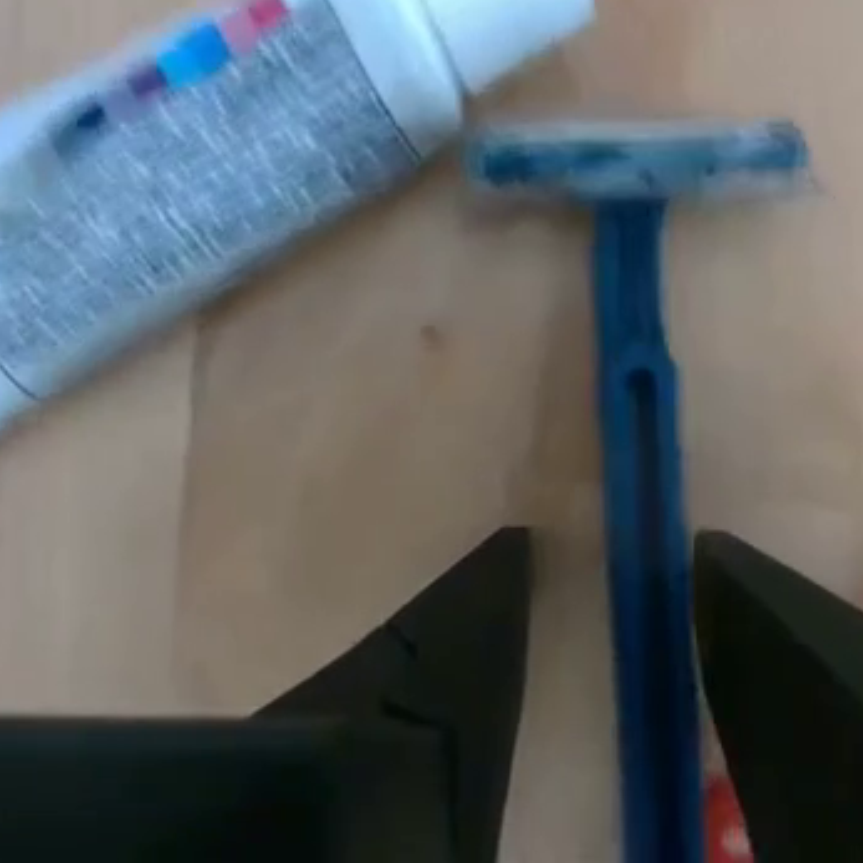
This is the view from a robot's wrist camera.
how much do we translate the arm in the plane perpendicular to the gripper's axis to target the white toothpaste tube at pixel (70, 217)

66 millimeters to the left, then 45 millimeters up

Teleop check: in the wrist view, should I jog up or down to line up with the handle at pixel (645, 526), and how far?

7 millimeters up

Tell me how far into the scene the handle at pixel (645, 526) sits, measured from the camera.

Roughly 102 millimeters

